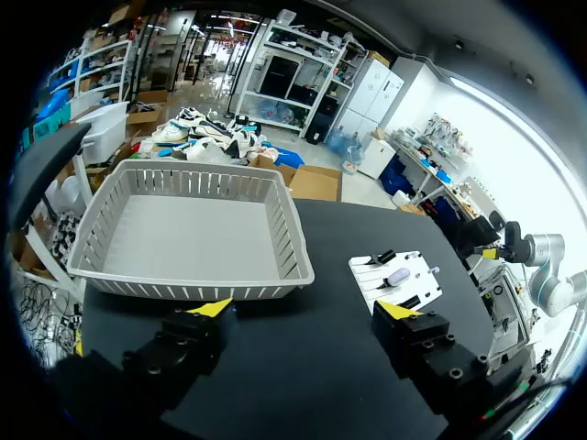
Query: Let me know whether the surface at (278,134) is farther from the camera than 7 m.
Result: no
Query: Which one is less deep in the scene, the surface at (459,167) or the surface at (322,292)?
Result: surface at (322,292)
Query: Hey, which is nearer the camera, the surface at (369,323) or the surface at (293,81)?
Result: surface at (369,323)
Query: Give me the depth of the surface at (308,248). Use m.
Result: 0.38
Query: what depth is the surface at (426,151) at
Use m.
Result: 2.84
